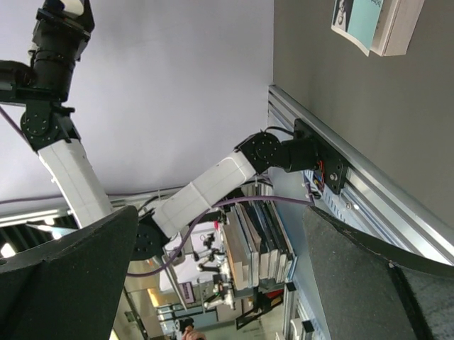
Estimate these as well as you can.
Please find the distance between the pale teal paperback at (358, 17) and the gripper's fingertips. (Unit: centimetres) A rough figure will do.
Approximately 30 cm
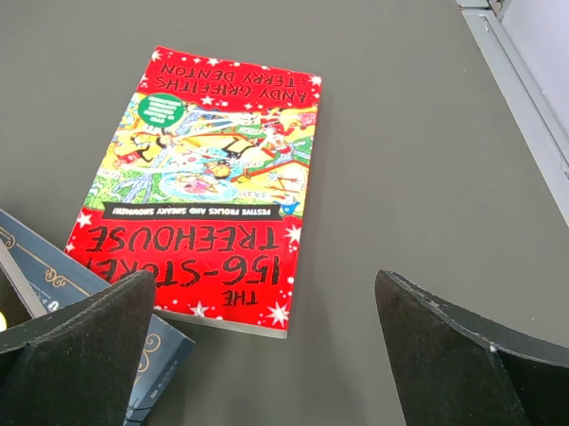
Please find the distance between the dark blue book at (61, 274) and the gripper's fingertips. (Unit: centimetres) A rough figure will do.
Approximately 11 cm
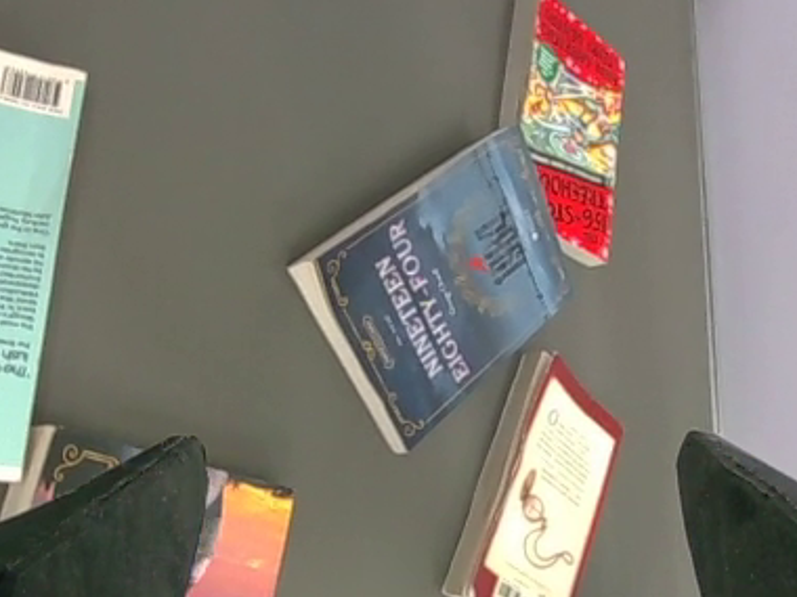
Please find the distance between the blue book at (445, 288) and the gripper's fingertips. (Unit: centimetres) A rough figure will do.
Approximately 42 cm
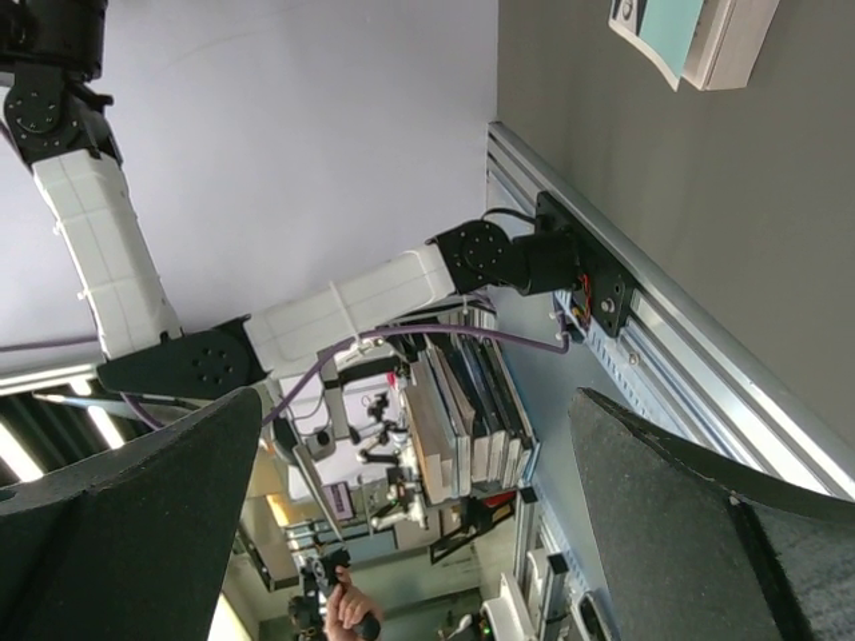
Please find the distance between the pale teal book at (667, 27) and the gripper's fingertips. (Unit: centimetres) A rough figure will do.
Approximately 29 cm
